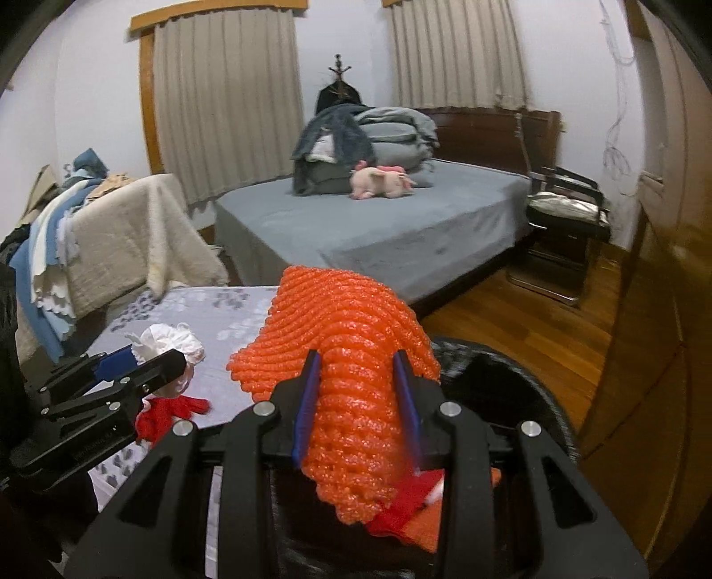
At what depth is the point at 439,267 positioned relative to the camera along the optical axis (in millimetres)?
1069

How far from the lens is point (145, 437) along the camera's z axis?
0.234 m

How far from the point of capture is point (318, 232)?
2.889 feet

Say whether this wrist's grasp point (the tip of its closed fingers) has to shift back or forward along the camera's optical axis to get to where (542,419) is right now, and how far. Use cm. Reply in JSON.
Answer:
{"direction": "forward", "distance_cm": 10.8}

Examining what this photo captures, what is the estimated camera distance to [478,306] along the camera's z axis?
1.214 m

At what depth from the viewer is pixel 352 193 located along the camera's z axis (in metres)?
1.403

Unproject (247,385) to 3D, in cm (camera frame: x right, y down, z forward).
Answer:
(-6.5, 5.5, 14.5)

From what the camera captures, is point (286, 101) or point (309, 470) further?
point (286, 101)

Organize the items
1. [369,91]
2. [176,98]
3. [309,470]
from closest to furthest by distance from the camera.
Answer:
[309,470] → [176,98] → [369,91]

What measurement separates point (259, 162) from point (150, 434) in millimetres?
2679

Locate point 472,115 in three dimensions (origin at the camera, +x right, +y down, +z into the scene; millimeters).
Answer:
(1020, -1559, 1881)

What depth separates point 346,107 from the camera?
1.344 m

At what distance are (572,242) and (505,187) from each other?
650 mm

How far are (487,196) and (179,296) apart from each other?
139.0 centimetres

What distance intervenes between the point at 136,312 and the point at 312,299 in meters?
0.635

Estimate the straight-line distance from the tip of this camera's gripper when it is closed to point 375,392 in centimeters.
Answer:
2.8

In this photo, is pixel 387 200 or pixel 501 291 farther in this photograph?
pixel 501 291

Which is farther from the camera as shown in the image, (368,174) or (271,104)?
(271,104)

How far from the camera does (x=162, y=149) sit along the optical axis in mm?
1723

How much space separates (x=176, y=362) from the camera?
0.464 feet

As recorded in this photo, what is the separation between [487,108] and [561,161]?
0.773m

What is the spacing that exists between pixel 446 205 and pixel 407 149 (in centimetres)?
43.9

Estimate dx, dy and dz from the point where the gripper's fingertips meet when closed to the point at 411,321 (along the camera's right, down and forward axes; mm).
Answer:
(26, -22, 4)

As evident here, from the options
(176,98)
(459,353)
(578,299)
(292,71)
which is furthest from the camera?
(292,71)

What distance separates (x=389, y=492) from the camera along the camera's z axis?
0.087 meters

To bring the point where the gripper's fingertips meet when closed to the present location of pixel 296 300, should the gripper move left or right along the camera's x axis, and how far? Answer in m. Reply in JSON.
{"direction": "left", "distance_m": 0.038}

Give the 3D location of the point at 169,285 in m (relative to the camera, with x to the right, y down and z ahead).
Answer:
(-0.483, -0.017, 0.581)
